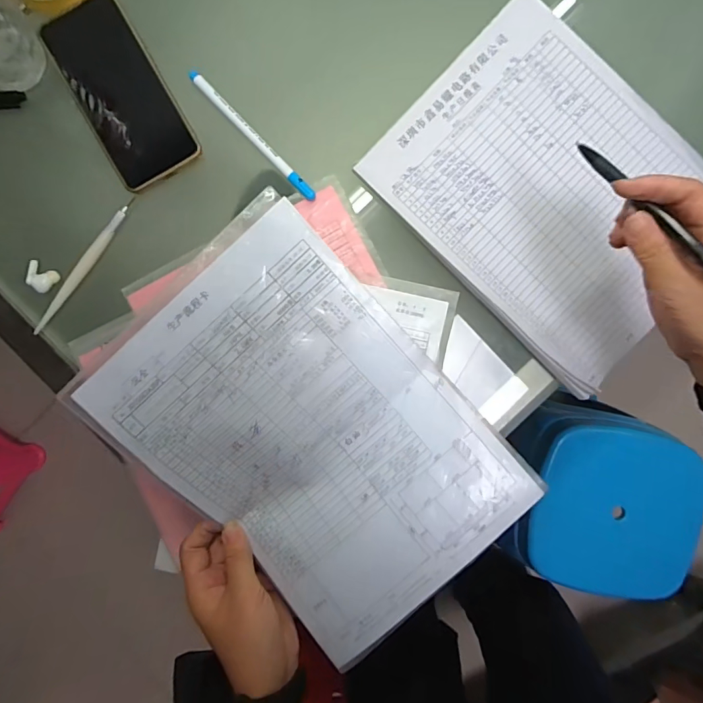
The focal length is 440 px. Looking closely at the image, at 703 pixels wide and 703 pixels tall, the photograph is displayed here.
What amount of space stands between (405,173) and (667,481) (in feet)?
2.076

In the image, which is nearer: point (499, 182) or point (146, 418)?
point (146, 418)

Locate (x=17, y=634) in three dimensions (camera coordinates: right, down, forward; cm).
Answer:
(-98.9, 83.9, 130.6)

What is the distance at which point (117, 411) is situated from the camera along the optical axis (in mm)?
320

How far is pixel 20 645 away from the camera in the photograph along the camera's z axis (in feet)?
4.291

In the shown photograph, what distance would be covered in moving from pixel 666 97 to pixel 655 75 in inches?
1.35

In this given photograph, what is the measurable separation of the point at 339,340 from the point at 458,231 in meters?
0.153

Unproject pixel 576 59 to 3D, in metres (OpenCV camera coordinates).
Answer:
(0.197, -0.256, 0.385)

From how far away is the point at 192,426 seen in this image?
32.7 cm

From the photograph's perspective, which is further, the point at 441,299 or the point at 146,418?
the point at 441,299

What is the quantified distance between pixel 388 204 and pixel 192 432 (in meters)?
0.248

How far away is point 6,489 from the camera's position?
1049mm

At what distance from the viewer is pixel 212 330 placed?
31.9cm

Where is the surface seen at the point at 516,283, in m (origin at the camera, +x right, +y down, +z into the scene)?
(0.147, -0.061, 0.393)

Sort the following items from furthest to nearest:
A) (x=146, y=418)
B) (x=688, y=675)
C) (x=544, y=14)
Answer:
(x=688, y=675)
(x=544, y=14)
(x=146, y=418)

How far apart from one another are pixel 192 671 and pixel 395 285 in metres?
0.343

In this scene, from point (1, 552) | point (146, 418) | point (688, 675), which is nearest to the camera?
point (146, 418)

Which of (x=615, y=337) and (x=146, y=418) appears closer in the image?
(x=146, y=418)

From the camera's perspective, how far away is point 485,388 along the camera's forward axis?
399 millimetres

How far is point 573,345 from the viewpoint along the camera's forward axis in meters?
0.395

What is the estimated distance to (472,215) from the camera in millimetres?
391

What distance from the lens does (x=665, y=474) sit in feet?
2.224

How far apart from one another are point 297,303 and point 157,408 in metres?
0.129
